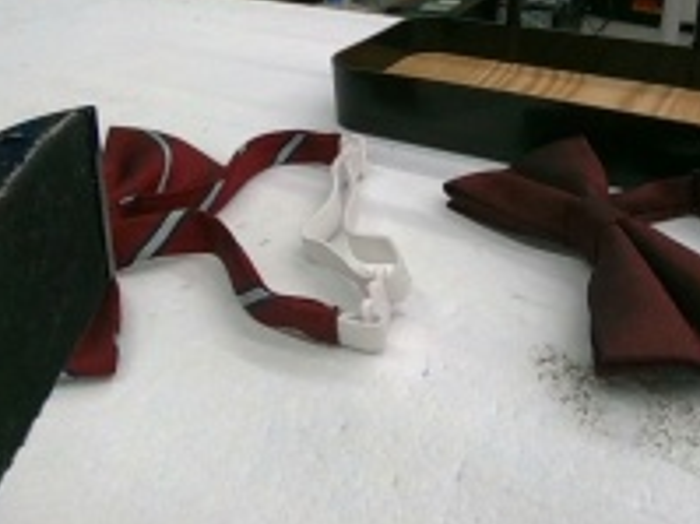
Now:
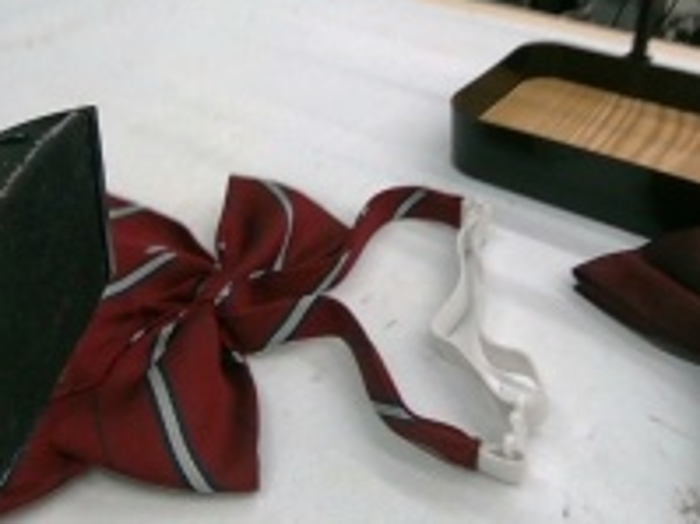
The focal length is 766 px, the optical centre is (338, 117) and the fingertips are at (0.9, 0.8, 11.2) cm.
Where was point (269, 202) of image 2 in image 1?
[147, 145]
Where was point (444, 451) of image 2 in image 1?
[306, 329]
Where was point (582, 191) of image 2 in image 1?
[462, 134]
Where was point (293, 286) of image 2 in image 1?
[163, 204]
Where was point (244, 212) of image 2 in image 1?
[121, 155]
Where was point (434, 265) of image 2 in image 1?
[312, 197]
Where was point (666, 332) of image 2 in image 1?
[527, 223]
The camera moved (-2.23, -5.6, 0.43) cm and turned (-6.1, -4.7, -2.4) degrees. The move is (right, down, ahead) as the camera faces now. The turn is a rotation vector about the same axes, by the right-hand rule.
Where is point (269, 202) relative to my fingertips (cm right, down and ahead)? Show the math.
Same point in image 1: (147, 145)
Lens distortion: small
Corrected for the turn = (147, 145) rotated by (6.1, 4.7, 2.4) degrees = (213, 57)
Disparity in y = 57 − 202 = -145 px
Pixels from centre = 57 − 117 = -60 px
Depth = (focal length × move down − pixels from centre × move ahead) ÷ disparity = (766 × (-5.6) − (-60) × 0.43) ÷ (-145) = (-4289.6 − (-25.8)) ÷ (-145) = -4263.8 ÷ (-145) = 29.4 cm
Right of the camera = (x − centre x) × depth ÷ focal length = (269 − 338) × 29.4 ÷ 766 = -2.6 cm
Down from the camera = (y − centre y) × depth ÷ focal length = (202 − 117) × 29.4 ÷ 766 = 3.3 cm
From the fingertips = (right, down, depth) − fingertips = (-2.6, 3.3, 29.4) − (0.9, 0.8, 11.2) = (-3.5, 2.5, 18.2) cm
Between the fingers? no
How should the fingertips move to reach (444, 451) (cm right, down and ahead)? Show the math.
Same point in image 1: (306, 329)
Lens distortion: small
Corrected for the turn = (306, 329) rotated by (6.1, 4.7, 2.4) degrees = (362, 243)
Disparity in y = 243 − 451 = -208 px
Pixels from centre = 243 − 117 = 126 px
Depth = (focal length × move down − pixels from centre × move ahead) ÷ disparity = (766 × (-5.6) − 126 × 0.43) ÷ (-208) = (-4289.6 − 54.18) ÷ (-208) = -4343.78 ÷ (-208) = 20.9 cm
Right of the camera = (x − centre x) × depth ÷ focal length = (444 − 338) × 20.9 ÷ 766 = 2.9 cm
Down from the camera = (y − centre y) × depth ÷ focal length = (451 − 117) × 20.9 ÷ 766 = 9.1 cm
From the fingertips = (right, down, depth) − fingertips = (2.9, 9.1, 20.9) − (0.9, 0.8, 11.2) = (2.0, 8.3, 9.7) cm
Between the fingers? no
